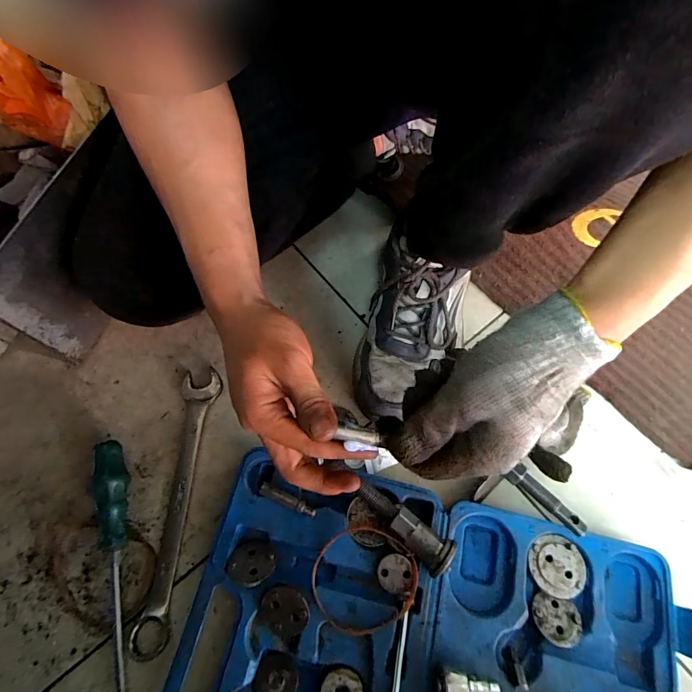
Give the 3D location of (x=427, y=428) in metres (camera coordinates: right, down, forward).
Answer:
(0.049, 0.050, 0.239)

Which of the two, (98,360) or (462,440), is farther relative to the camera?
(98,360)

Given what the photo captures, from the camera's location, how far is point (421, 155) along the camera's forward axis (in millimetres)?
552

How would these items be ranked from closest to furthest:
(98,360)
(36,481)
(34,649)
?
(34,649) < (36,481) < (98,360)

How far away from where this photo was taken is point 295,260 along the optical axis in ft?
1.637

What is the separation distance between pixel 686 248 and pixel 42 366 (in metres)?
0.569

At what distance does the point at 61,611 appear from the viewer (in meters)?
0.344

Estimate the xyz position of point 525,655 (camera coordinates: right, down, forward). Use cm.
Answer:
(15.1, 26.1, 33.1)

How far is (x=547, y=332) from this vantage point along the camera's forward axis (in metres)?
0.221

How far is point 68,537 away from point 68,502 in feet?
0.110

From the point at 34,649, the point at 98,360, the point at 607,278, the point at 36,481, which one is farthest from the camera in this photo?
the point at 98,360

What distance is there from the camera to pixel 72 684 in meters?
0.326

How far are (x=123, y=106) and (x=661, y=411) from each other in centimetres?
58.2

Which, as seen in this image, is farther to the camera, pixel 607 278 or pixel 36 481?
pixel 36 481

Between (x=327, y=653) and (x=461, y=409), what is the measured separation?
0.822ft

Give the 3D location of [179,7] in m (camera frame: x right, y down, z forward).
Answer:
(-0.131, -0.266, 0.309)

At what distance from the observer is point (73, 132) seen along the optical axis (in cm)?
37.0

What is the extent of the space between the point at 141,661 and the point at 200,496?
0.131 metres

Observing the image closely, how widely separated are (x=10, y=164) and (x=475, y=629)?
0.696 m

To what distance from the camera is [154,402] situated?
42.3cm

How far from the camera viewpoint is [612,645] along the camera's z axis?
33.1 cm

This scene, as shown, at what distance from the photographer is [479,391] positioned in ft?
0.731
